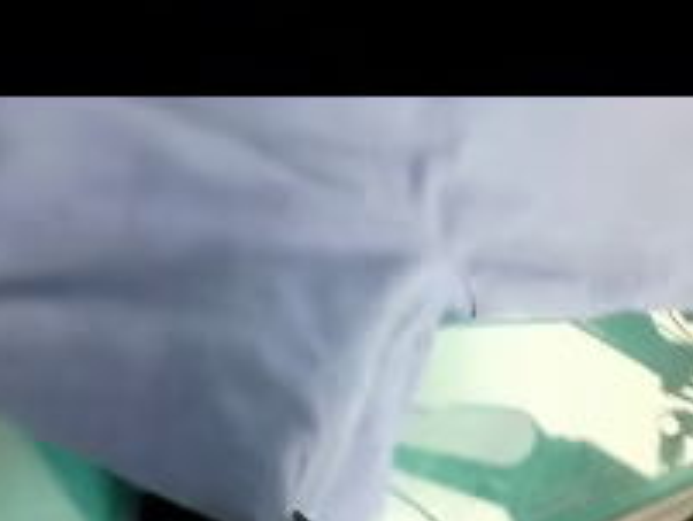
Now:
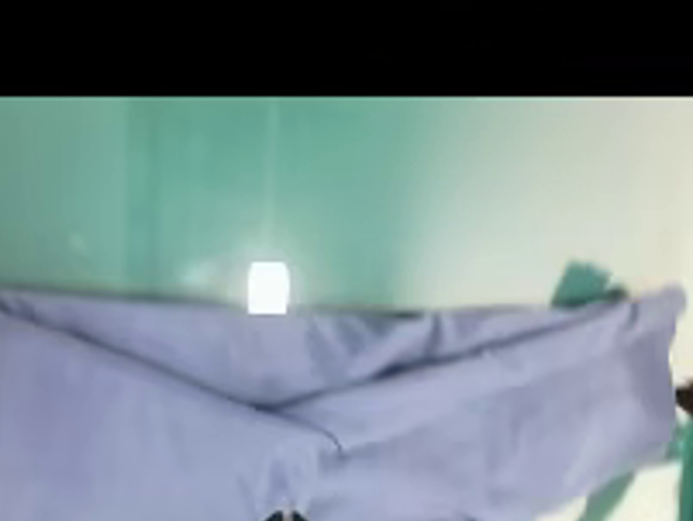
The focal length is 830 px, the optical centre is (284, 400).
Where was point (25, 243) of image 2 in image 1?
out of view
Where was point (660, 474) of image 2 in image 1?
out of view
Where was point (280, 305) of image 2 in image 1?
out of view
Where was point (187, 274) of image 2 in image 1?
out of view
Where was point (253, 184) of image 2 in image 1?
out of view
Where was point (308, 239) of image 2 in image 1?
out of view
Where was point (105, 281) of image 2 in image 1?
out of view
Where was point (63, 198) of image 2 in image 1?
out of view
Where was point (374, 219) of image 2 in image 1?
out of view
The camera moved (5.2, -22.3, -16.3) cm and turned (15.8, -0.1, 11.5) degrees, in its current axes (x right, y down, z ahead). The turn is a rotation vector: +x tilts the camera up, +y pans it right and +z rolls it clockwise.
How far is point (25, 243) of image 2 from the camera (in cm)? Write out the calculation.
Match in image 1: out of view, so can't triangulate
Depth ≈ 32.4 cm
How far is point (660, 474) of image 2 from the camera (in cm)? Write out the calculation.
Match in image 1: out of view, so can't triangulate
Depth ≈ 76.6 cm
